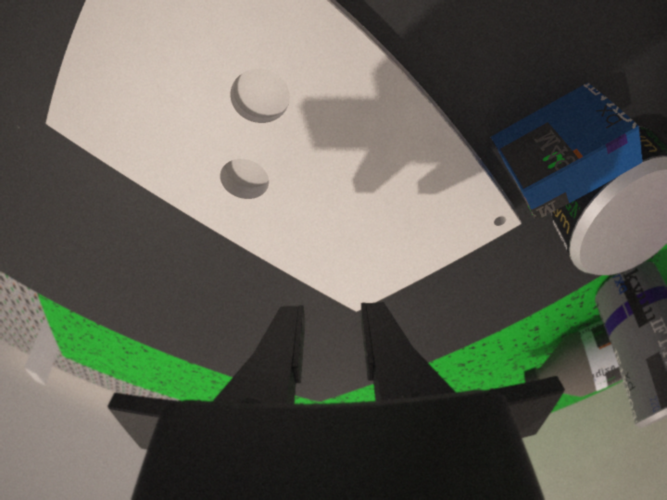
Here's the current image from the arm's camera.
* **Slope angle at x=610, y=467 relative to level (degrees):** 90 degrees
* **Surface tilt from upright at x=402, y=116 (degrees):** 90 degrees
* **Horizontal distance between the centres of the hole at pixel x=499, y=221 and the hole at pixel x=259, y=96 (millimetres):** 125 mm
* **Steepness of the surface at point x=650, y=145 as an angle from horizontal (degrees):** 90 degrees
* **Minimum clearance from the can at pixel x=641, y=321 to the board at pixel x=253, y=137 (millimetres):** 138 mm
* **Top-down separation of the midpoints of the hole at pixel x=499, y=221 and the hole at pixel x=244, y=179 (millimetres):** 124 mm
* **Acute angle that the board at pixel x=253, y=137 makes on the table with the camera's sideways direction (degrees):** 44 degrees
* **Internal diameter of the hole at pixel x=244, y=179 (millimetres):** 22 mm
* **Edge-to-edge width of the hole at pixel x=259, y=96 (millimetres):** 22 mm
